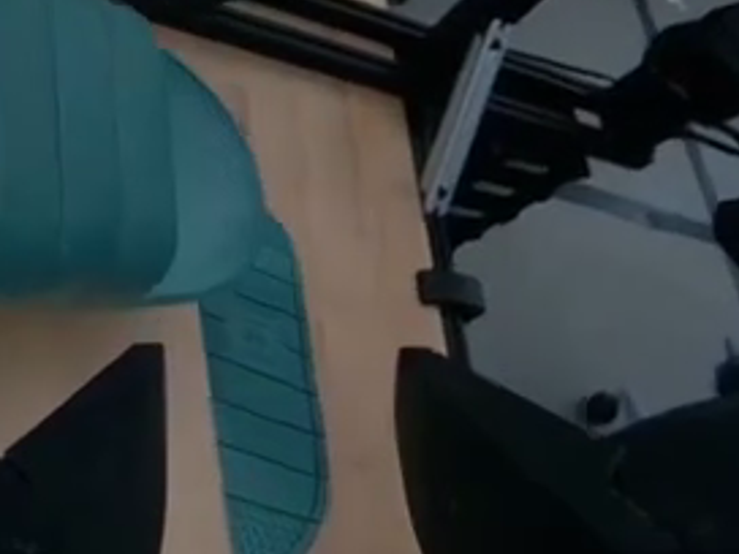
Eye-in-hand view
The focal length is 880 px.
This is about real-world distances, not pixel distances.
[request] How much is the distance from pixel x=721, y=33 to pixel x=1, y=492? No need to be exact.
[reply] 85cm
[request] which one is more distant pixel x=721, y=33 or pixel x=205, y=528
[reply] pixel x=721, y=33
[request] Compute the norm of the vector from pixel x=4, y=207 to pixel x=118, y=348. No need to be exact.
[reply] 13cm
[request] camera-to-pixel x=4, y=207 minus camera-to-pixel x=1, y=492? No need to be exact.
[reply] 15cm
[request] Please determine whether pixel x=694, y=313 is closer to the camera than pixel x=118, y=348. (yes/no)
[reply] no
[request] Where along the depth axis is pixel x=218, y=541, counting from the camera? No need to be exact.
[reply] 33cm
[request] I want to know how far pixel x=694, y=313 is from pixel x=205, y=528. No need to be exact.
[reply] 234cm
